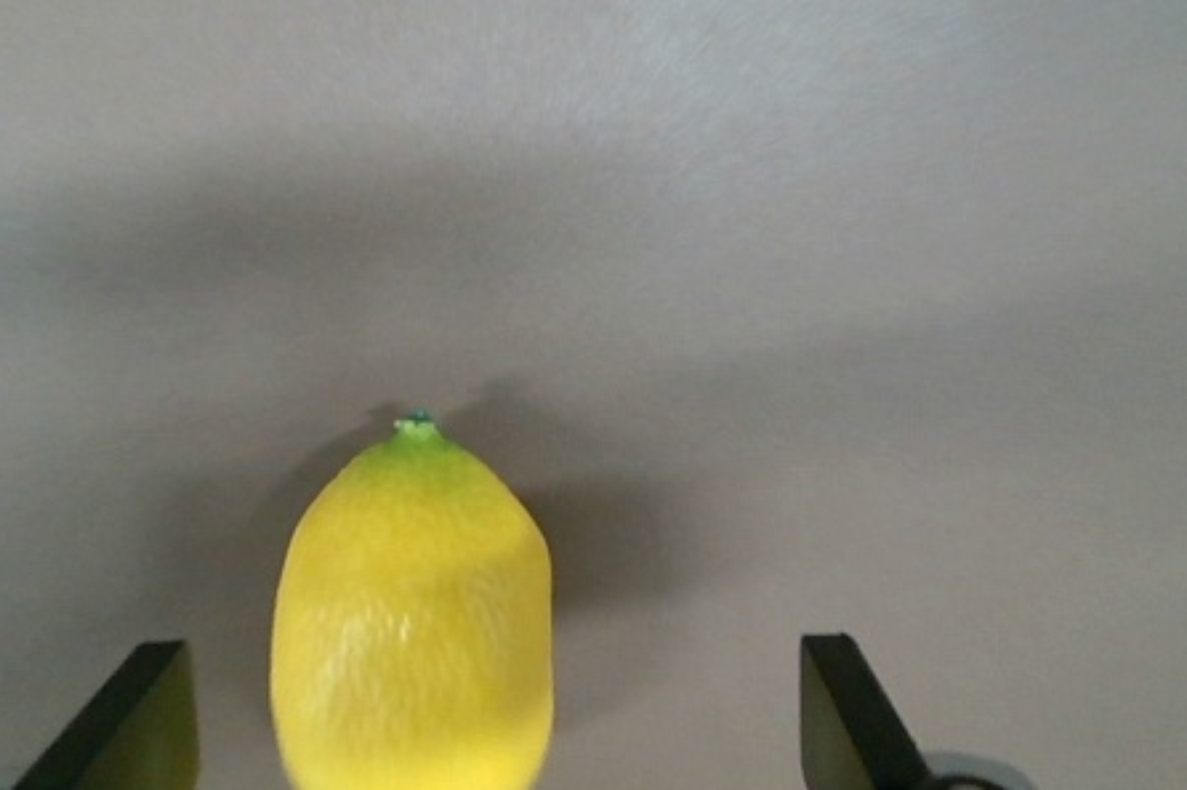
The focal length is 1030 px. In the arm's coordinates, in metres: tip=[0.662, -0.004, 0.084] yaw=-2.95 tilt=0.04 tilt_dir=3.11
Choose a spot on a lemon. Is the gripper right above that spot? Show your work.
Lemon: pixel (411, 623)
Where the gripper would land: (504, 538)
Offset right in the image ≈ -0.017 m
Offset up in the image ≈ -0.011 m
Image right, in the arm's axes = (cos(yaw), sin(yaw)) = (cos(-2.95), sin(-2.95)) = (-0.982, -0.190)
Image up, in the arm's axes = (-sin(yaw), cos(yaw)) = (0.190, -0.982)
Move = offset right * image right + offset up * image up = -0.017 * (-0.982, -0.190) + (-0.011) * (0.190, -0.982) = (0.015, 0.014) m
Goal = tip + move = (0.662, -0.004) + (0.015, 0.014) = (0.677, 0.010) m
Length of the move = sqrt(0.015^2 + 0.014^2) = 0.021 m
Lined up (within 0.02 m)? 0.021 >= 0.02, so no
